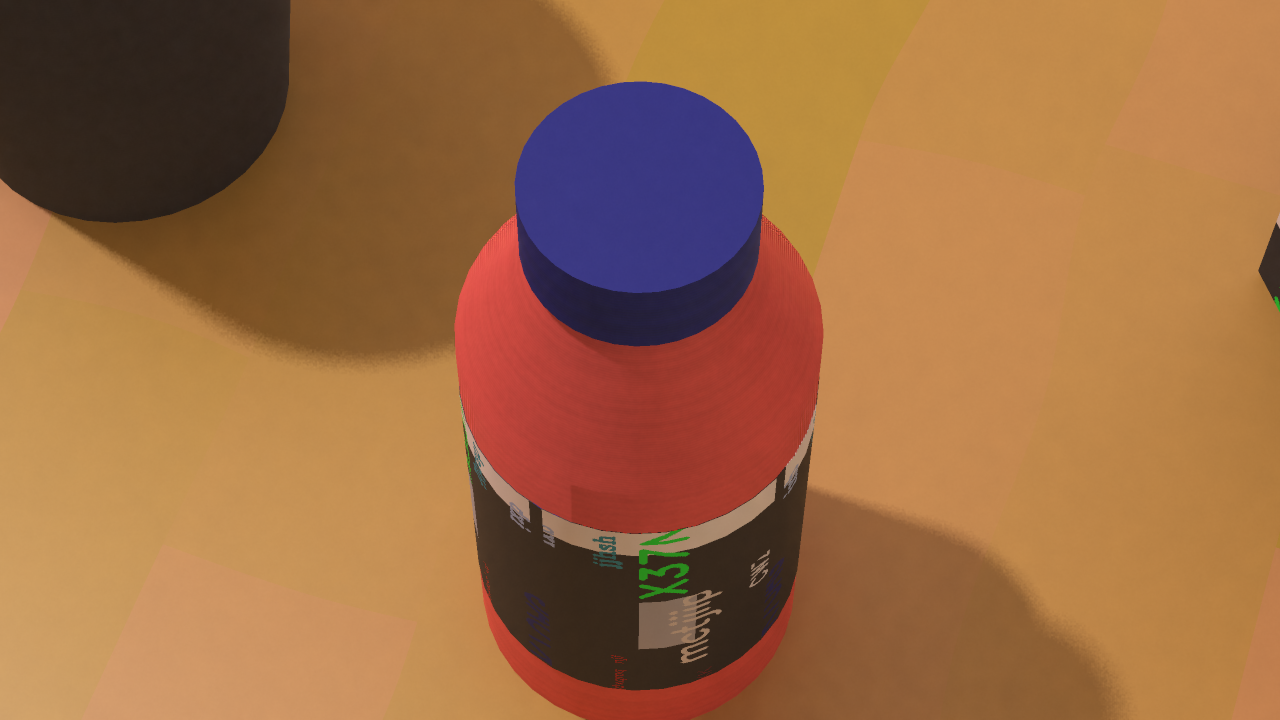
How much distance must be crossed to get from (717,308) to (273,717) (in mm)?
125

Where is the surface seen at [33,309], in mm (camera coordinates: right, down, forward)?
(-99, -8, 473)

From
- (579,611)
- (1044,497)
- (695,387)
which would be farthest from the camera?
(1044,497)

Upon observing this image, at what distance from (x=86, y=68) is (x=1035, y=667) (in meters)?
0.169

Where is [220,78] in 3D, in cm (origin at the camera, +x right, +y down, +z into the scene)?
(-6.5, -4.4, 45.2)

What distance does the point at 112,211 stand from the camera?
47.7 centimetres

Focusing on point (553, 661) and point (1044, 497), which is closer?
point (553, 661)

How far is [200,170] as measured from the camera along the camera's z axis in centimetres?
47.3

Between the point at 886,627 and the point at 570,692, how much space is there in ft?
0.167

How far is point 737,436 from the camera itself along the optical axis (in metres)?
0.367

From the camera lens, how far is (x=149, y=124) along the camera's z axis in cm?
45.2

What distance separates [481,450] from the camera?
1.259 ft

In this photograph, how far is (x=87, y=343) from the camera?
470 millimetres

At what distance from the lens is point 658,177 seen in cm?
34.9

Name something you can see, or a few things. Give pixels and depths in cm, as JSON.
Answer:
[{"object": "bottle", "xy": [638, 409], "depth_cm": 36.0}]

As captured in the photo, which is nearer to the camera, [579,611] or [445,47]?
[579,611]

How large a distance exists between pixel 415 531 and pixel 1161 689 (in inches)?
4.63

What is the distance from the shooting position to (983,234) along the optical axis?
0.480m
